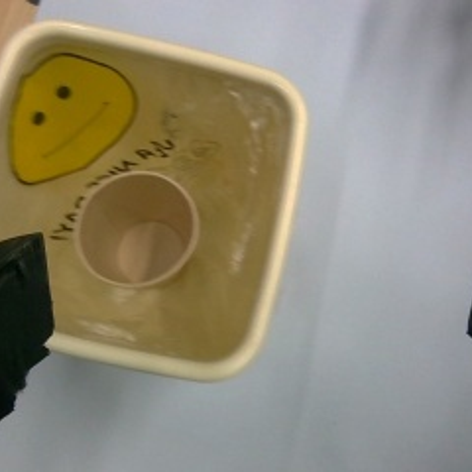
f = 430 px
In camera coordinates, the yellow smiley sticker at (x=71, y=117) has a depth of 25.4cm.
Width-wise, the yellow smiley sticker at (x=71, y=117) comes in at 7.9cm.
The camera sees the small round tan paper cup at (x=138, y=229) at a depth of 33.7cm.
